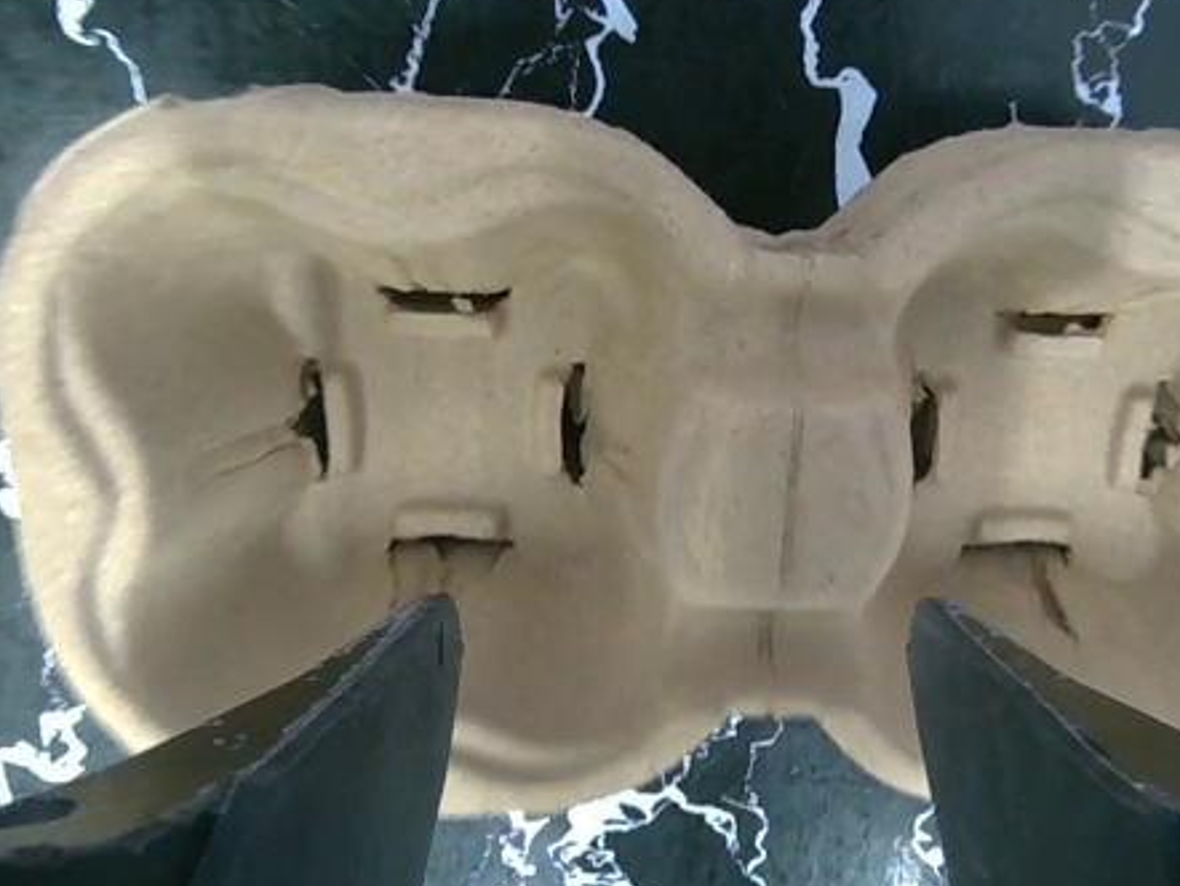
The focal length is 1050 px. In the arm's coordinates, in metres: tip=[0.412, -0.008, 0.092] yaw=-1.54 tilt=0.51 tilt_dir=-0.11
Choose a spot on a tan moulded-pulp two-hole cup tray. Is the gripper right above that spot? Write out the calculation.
Tan moulded-pulp two-hole cup tray: pixel (1143, 398)
Where the gripper would land: (679, 603)
Error right in the picture ≈ 0.089 m
Error up in the picture ≈ 0.016 m
Picture right, in the arm's axes = (cos(yaw), sin(yaw)) = (cos(-1.54), sin(-1.54)) = (0.031, -1.000)
Picture up, in the arm's axes = (-sin(yaw), cos(yaw)) = (1.000, 0.031)
Move = error right × picture right + error up × picture up = 0.089 × (0.031, -1.000) + 0.016 × (1.000, 0.031) = (0.019, -0.089) m
New position = tip + move = (0.412, -0.008) + (0.019, -0.089) = (0.431, -0.097) m
Distance to move = √(0.019² + (-0.089)²) = 0.091 m
Lined up (within 0.02 m)? 0.091 ≥ 0.02, so no
